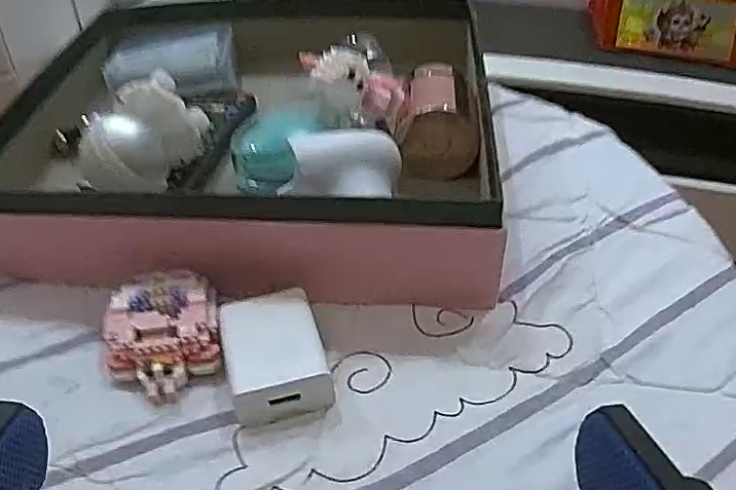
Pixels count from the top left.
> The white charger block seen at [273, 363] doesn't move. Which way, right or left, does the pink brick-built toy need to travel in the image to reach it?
right
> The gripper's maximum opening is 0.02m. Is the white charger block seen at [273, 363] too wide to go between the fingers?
yes
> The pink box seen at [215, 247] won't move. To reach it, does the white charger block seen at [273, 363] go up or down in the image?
up
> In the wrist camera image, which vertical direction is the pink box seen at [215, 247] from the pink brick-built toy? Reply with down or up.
up
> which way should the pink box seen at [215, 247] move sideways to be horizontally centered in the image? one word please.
right
